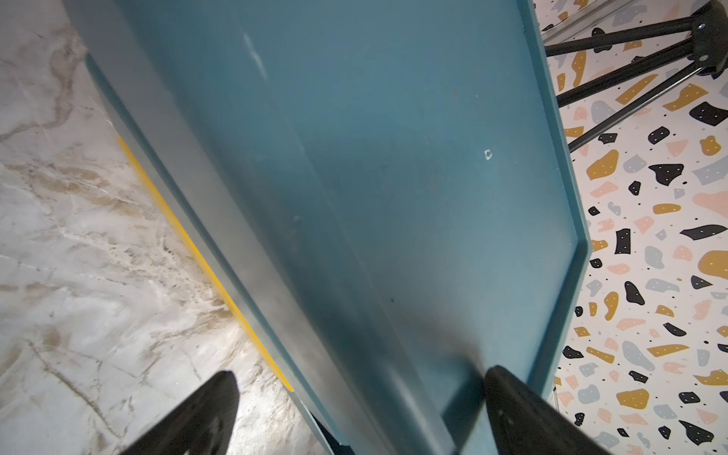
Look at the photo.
- point [588, 29] camera depth: 20.6 inches
- point [381, 58] observed depth: 2.8 inches
- point [627, 258] depth from viewpoint: 22.1 inches
